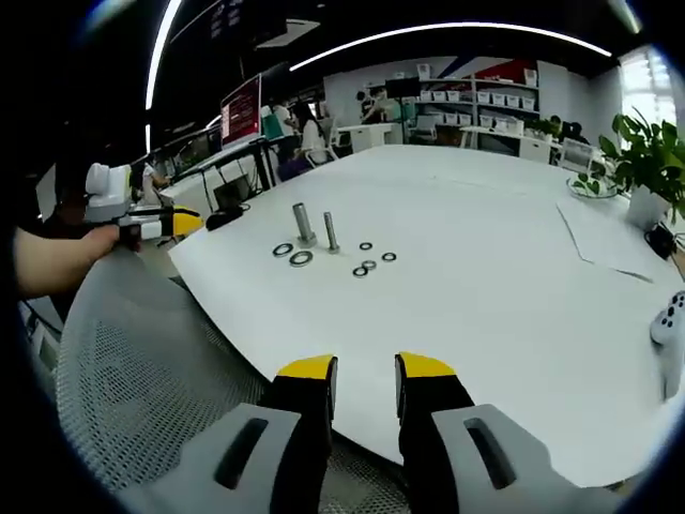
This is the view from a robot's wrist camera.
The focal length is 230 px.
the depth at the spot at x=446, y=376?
82mm

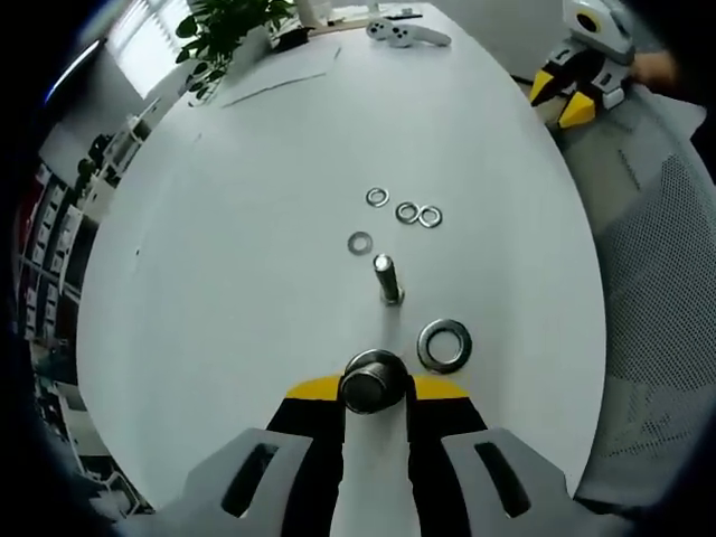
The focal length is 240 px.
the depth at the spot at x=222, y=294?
185mm

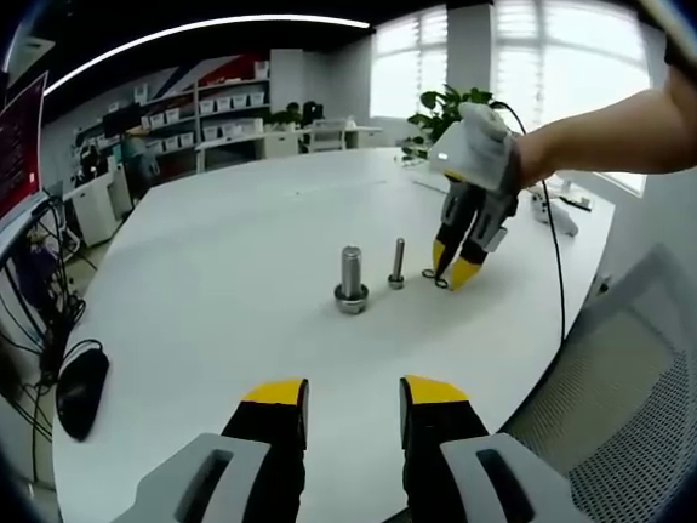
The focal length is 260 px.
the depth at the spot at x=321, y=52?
4110mm

